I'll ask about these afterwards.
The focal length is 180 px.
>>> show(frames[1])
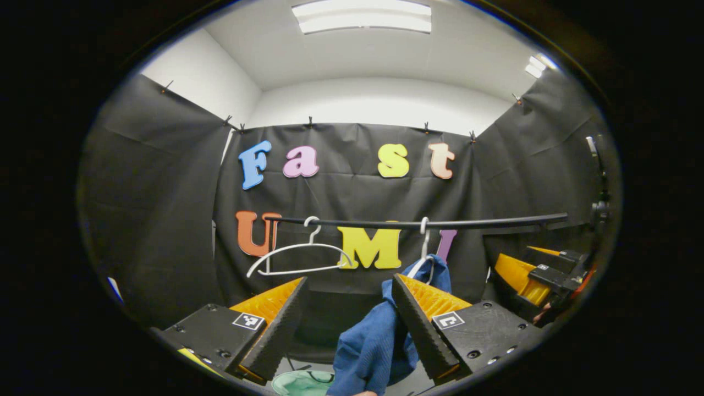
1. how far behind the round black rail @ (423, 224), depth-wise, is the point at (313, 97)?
3.9 ft
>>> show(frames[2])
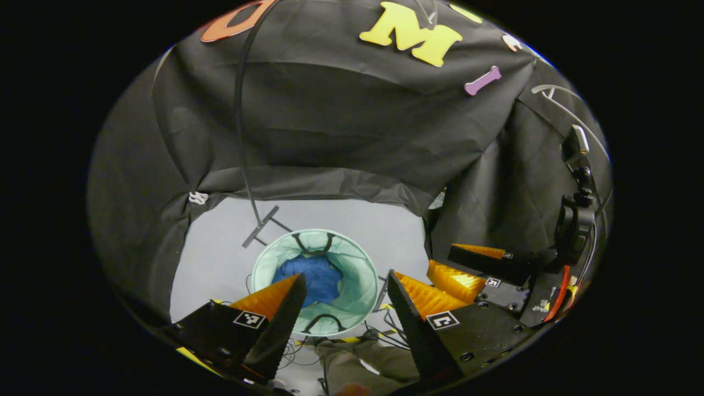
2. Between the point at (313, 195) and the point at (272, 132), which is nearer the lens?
the point at (272, 132)
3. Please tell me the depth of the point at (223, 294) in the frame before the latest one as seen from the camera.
2.4 ft
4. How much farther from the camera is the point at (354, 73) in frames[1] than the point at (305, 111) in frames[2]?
3.1 ft
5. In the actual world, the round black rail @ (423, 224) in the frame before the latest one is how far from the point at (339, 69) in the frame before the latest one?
6.7 ft
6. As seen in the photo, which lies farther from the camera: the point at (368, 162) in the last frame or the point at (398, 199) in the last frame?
the point at (398, 199) in the last frame
